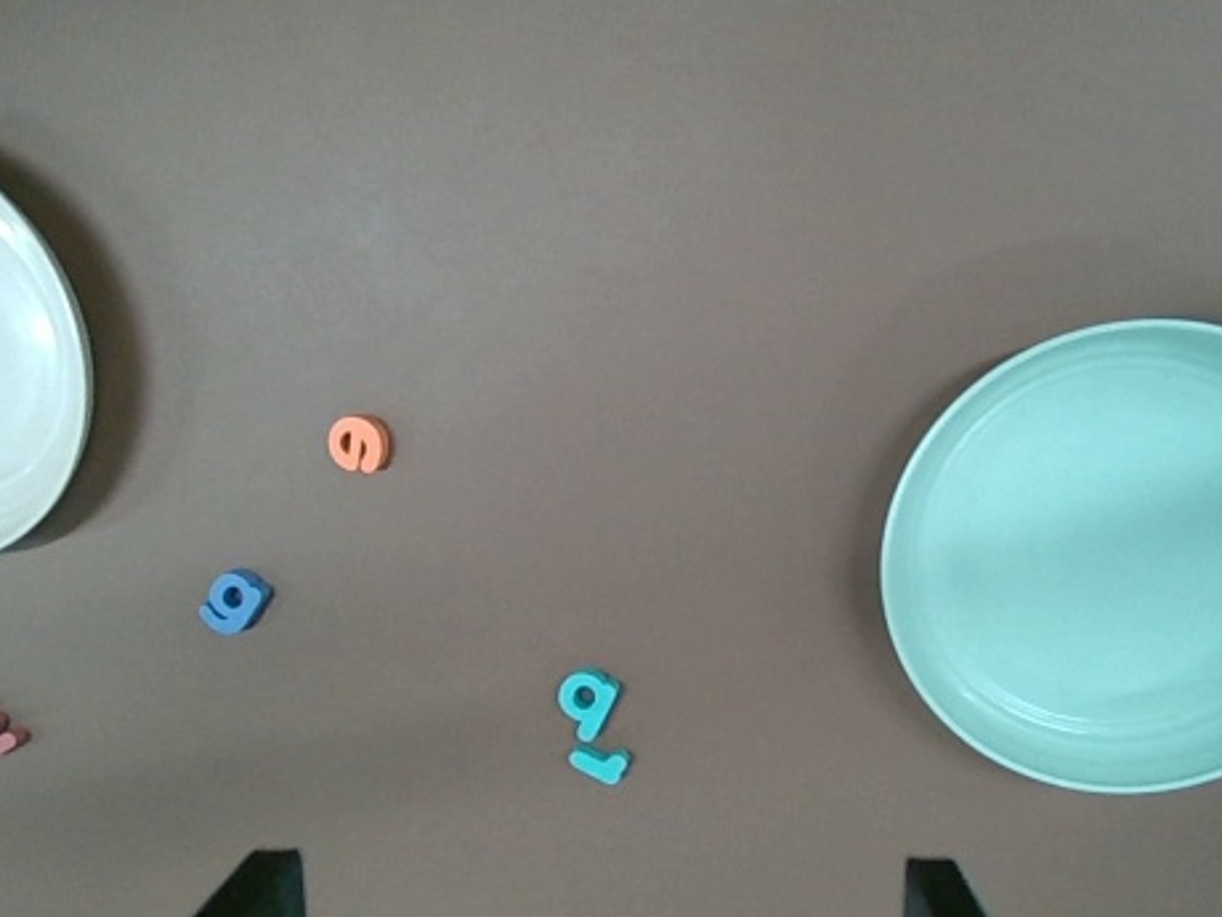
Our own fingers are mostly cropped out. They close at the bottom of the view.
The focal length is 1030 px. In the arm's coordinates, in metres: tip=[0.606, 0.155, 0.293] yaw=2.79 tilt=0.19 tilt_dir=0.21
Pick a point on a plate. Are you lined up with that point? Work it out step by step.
Plate: pixel (1143, 540)
Spot straight below the gripper: (756, 499)
Error right in the picture ≈ 0.163 m
Error up in the picture ≈ -0.014 m
Picture right, in the arm's axes = (cos(yaw), sin(yaw)) = (cos(2.79), sin(2.79)) = (-0.939, 0.344)
Picture up, in the arm's axes = (-sin(yaw), cos(yaw)) = (-0.344, -0.939)
Move = error right · picture right + error up · picture up = 0.163 · (-0.939, 0.344) + (-0.014) · (-0.344, -0.939) = (-0.148, 0.069) m
Target = tip + move = (0.606, 0.155) + (-0.148, 0.069) = (0.458, 0.224) m
Length of the move = √((-0.148)² + 0.069²) = 0.163 m
Lined up (within 0.02 m)? 0.163 ≥ 0.02, so no
